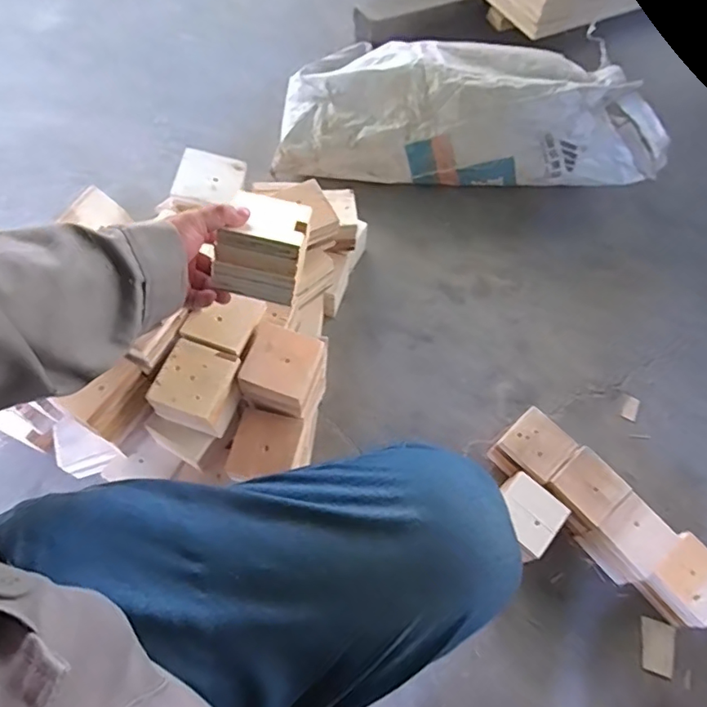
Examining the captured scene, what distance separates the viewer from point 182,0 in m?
1.569

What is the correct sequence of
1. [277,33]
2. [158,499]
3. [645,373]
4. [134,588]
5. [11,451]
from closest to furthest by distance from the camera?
[134,588], [158,499], [11,451], [645,373], [277,33]

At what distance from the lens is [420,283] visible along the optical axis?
1056mm

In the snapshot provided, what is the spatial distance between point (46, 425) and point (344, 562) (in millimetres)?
606

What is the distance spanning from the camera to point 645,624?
30.87 inches

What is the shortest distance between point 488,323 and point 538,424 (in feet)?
0.803

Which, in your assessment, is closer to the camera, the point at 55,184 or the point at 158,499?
the point at 158,499

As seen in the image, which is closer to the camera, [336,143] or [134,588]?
[134,588]

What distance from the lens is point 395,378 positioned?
3.074 feet

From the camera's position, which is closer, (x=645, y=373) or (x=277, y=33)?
(x=645, y=373)

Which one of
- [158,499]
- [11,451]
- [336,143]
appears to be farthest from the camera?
[336,143]

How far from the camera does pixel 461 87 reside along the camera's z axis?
1105 millimetres

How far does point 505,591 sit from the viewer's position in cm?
36.7

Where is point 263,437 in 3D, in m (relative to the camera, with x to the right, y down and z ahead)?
(-0.123, 0.115, 0.711)

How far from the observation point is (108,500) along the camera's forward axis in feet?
1.241

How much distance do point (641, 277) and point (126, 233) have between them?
1023mm

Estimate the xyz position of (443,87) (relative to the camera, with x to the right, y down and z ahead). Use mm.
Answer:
(191, -564, 1109)

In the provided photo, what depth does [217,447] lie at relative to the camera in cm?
73.8

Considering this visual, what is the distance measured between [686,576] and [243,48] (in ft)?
5.219

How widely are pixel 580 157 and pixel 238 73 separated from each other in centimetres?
90.4

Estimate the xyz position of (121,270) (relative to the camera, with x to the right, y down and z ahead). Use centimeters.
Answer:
(-19.9, -7.1, 44.8)

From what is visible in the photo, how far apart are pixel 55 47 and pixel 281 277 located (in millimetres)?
1245

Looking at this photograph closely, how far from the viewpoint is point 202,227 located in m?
0.507
